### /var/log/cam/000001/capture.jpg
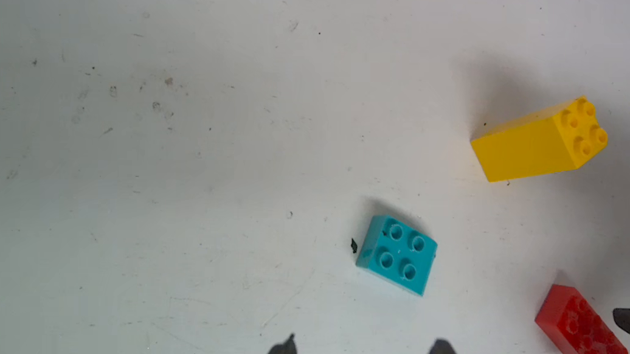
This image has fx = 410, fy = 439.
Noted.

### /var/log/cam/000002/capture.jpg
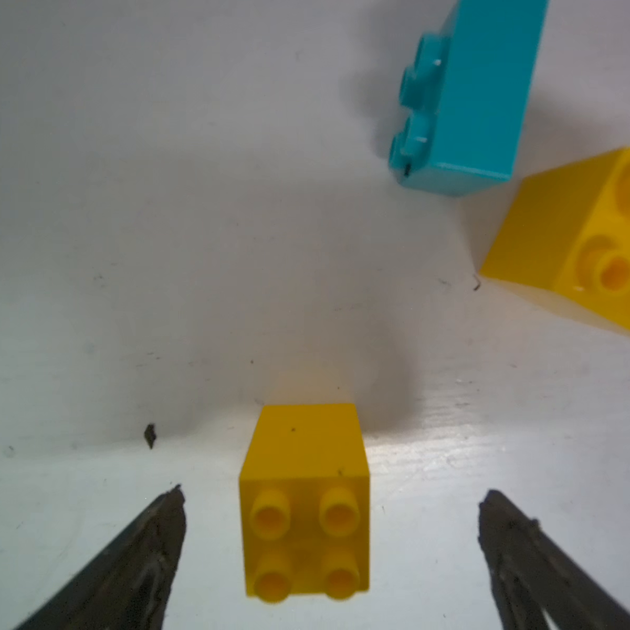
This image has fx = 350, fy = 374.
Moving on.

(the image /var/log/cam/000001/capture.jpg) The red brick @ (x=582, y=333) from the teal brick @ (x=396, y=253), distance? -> Approximately 0.15 metres.
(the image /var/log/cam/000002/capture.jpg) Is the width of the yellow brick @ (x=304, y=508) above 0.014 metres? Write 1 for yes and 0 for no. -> 1
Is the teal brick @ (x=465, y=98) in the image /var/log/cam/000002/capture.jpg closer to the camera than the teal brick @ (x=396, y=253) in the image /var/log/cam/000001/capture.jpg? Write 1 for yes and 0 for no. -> 1
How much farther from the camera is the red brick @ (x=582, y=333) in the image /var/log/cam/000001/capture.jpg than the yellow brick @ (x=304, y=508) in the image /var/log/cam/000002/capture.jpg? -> 0.20 metres.
